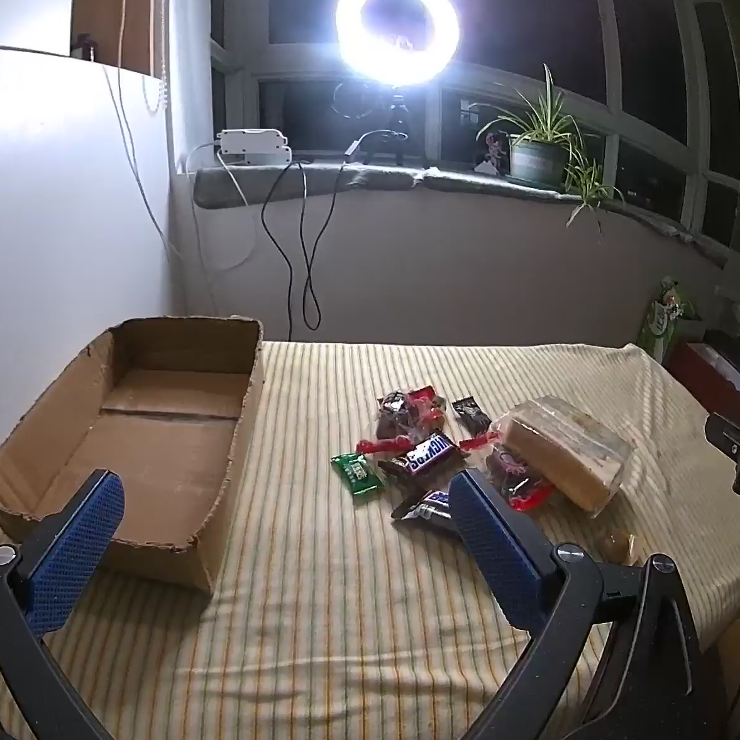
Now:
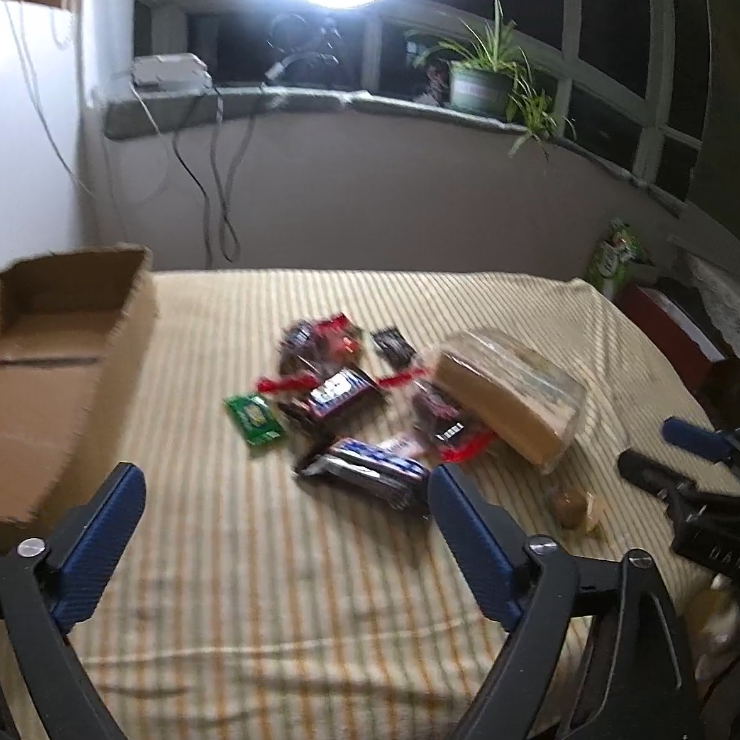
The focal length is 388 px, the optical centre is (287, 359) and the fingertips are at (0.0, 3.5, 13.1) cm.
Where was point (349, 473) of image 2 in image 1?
[438, 518]
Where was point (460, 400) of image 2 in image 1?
[527, 459]
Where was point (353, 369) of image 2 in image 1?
[438, 433]
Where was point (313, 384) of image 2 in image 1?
[409, 446]
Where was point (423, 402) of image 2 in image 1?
[496, 461]
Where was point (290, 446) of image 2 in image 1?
[387, 497]
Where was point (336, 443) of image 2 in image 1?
[427, 495]
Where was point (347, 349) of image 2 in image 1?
[434, 417]
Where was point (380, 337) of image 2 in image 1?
[458, 406]
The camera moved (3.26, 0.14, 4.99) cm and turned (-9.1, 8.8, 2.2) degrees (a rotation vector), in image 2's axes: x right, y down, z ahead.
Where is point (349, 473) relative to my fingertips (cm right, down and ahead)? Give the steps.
Same point in image 1: (438, 518)
Lens distortion: too large to triangulate
Depth by eye ≈ 20.3 cm
Right of the camera ≈ 3.4 cm
Down from the camera ≈ 6.2 cm
From the fingertips = (right, down, depth) − fingertips = (3.4, 6.2, 20.3) − (0.0, 3.5, 13.1) = (3.4, 2.7, 7.2) cm
Would closing now pinch that exact spot? no
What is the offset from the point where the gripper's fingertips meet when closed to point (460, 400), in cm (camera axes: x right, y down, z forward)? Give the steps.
Same point in image 1: (527, 459)
Lens distortion: too large to triangulate
Depth by eye ≈ 23.3 cm
Right of the camera ≈ 11.2 cm
Down from the camera ≈ 2.7 cm
From the fingertips = (right, down, depth) − fingertips = (11.2, 2.7, 23.3) − (0.0, 3.5, 13.1) = (11.2, -0.8, 10.2) cm
Would closing now pinch that exact spot? no
